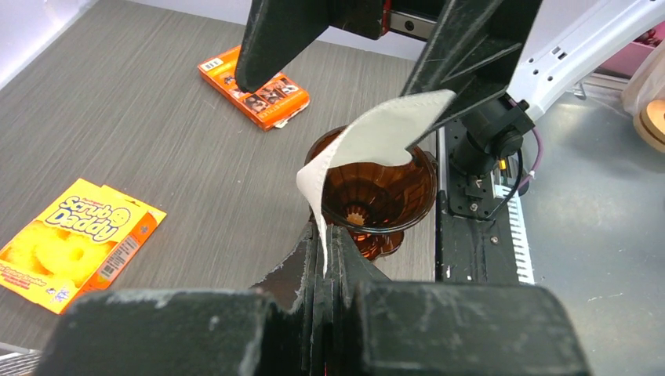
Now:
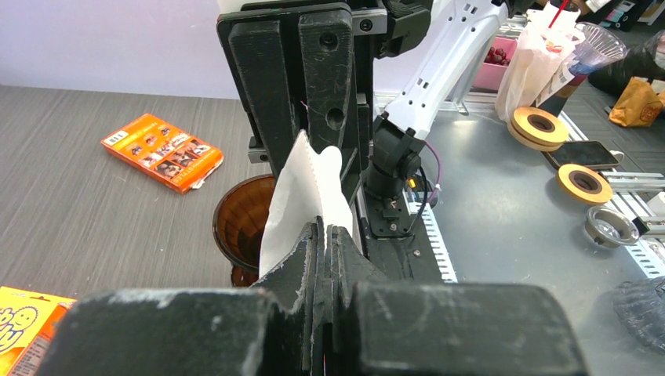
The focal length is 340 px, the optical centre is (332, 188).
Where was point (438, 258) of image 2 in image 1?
[517, 251]
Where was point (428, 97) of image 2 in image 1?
[560, 70]
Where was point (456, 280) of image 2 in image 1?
[532, 278]
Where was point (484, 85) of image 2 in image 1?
[615, 68]
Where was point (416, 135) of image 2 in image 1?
[529, 110]
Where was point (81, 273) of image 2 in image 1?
[167, 188]
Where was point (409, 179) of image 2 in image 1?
[501, 160]
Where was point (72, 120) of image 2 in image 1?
[174, 41]
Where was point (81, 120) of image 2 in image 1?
[182, 42]
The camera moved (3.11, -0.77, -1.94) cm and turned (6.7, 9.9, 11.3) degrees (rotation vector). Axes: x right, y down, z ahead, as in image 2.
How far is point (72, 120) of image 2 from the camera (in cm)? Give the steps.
In image 1: (174, 41)
Lens distortion: small
Without the rotation = (174, 41) rotated by (-6.7, -9.9, -11.3) degrees = (79, 114)
Parallax in x = 79 - 72 = 7 px, too small to triangulate
Depth ≈ 62.3 cm
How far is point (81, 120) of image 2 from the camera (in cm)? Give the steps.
In image 1: (182, 42)
Lens distortion: small
Without the rotation = (182, 42) rotated by (-6.7, -9.9, -11.3) degrees = (89, 114)
Parallax in x = 89 - 81 = 8 px, too small to triangulate
Depth ≈ 62.6 cm
